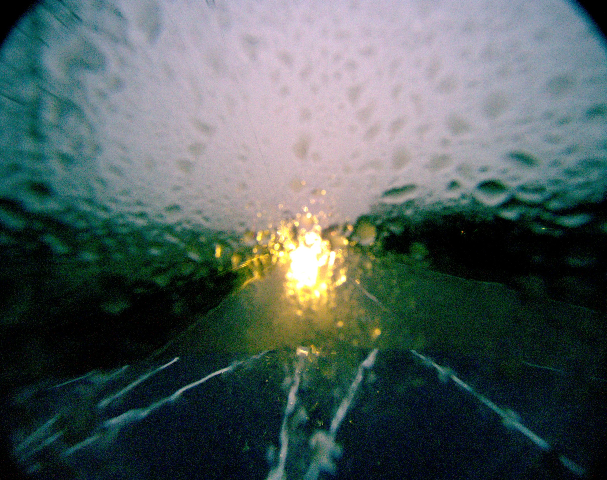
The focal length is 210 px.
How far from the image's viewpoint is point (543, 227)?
10539 millimetres

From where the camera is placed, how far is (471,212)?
14.1m

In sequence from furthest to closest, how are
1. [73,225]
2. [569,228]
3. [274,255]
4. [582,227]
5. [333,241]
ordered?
[333,241]
[274,255]
[73,225]
[569,228]
[582,227]

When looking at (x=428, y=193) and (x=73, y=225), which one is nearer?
(x=73, y=225)

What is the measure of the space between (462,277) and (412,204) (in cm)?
2383

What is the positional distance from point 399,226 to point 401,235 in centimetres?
333

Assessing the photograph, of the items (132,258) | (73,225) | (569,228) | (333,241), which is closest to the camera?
(569,228)

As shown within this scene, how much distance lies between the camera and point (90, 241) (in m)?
10.9

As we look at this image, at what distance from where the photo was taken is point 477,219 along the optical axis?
44.8ft

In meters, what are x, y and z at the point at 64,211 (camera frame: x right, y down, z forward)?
(-10.25, -1.31, 9.10)

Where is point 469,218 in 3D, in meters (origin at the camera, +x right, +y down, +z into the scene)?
(10.80, -1.58, 13.97)

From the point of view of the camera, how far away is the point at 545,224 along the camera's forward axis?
1080 centimetres

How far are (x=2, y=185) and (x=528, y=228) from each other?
22.5 m

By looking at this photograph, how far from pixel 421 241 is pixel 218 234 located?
18.4 m

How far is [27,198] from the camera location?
26.2 ft

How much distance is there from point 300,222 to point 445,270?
6791 cm

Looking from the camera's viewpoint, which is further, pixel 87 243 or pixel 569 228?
pixel 87 243

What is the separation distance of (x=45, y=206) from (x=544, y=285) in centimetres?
2329

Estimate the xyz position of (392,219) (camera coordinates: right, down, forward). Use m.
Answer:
(12.51, -3.31, 30.24)

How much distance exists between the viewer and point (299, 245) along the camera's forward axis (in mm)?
22618

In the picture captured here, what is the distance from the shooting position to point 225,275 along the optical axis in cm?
796

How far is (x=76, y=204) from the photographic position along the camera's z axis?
419 inches

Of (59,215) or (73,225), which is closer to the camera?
(59,215)
